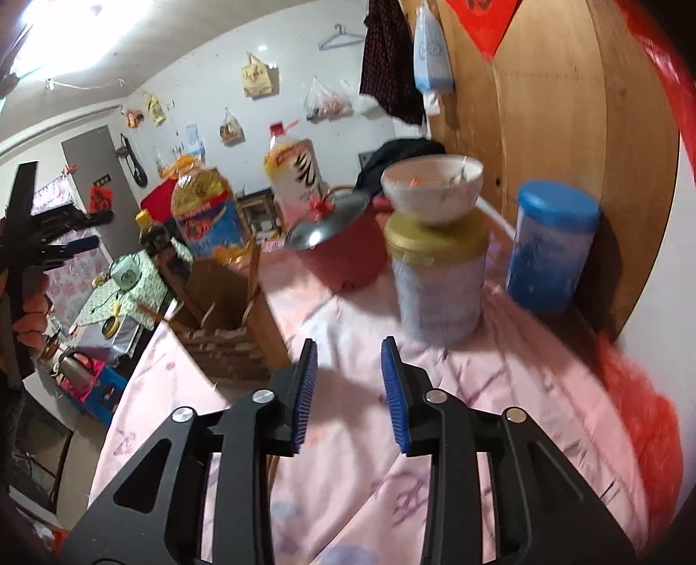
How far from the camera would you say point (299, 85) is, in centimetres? 192.1 centimetres
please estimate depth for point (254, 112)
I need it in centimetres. 205.7 centimetres
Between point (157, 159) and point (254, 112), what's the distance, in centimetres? 129.2 centimetres
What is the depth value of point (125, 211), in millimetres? 2197 millimetres
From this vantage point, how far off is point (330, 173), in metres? 2.479 metres
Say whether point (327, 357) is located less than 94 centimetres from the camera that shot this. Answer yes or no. yes
